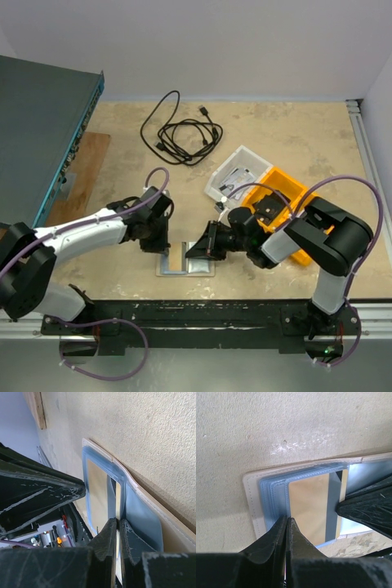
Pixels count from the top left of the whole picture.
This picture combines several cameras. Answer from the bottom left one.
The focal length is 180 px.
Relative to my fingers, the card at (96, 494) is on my left.
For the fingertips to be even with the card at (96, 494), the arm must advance 3.7 centimetres.
